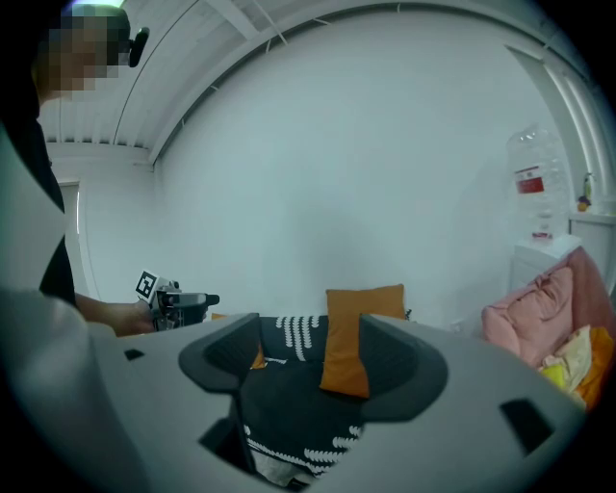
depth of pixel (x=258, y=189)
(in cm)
83.3cm

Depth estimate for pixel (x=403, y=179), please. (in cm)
55.7cm

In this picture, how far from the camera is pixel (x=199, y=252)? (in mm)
1143mm

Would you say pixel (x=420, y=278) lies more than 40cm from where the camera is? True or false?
true

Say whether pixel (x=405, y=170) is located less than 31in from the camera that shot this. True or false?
true

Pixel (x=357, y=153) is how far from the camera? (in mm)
608mm

